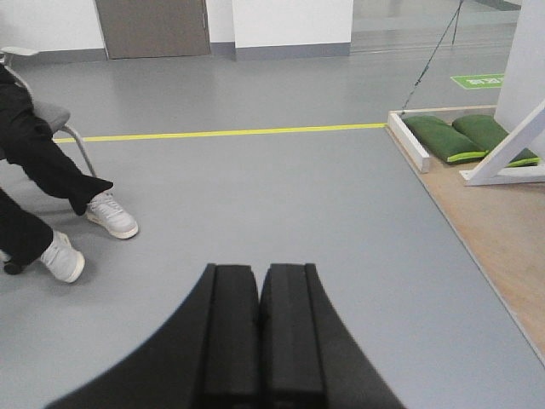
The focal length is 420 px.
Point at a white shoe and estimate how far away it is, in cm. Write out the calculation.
Pixel: (105, 210)
Opposite edges: (92, 199), (129, 237)
Size in the image = √((129 - 92)² + (237 - 199)²) = 53 px
Physical size ≈ 20.6 cm
Distance from the camera = focal length · physical size / size in the image = 420 · 20.6 / 53 = 163.2 cm
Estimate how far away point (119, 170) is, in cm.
203.6
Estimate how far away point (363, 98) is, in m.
2.68
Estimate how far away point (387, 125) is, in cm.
229.5
